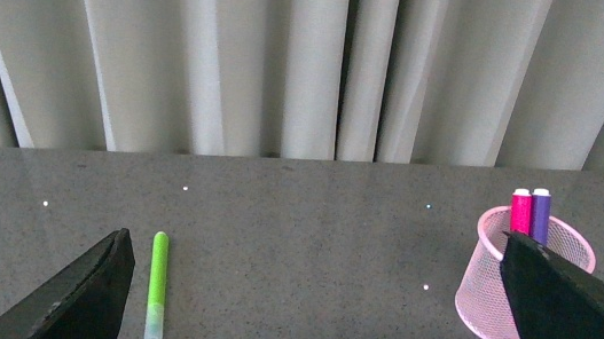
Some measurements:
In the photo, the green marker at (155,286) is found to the left of the gripper.
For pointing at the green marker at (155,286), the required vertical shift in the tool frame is down.
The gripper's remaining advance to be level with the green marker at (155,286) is 0.235 meters.
